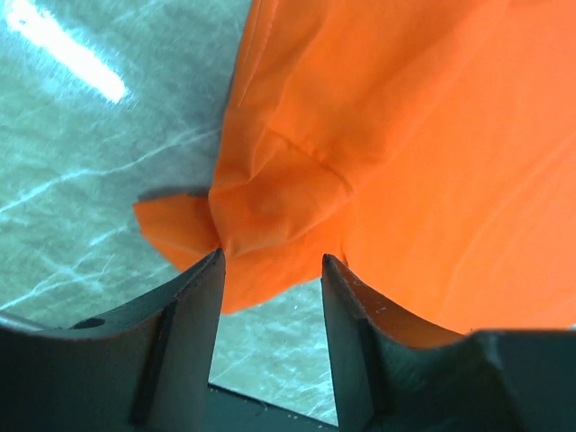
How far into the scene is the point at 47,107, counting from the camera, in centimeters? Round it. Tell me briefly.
The camera sees the point at 47,107 at a depth of 18 centimeters.

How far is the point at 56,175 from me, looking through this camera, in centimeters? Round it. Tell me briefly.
The camera sees the point at 56,175 at a depth of 20 centimeters.

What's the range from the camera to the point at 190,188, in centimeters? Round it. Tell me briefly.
The camera sees the point at 190,188 at a depth of 22 centimeters.

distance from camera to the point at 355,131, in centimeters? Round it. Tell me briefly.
The point at 355,131 is at a depth of 22 centimeters.

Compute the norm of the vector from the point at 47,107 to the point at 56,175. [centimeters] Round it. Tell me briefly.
The real-world distance between the point at 47,107 and the point at 56,175 is approximately 4 centimeters.

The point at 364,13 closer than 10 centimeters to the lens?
No

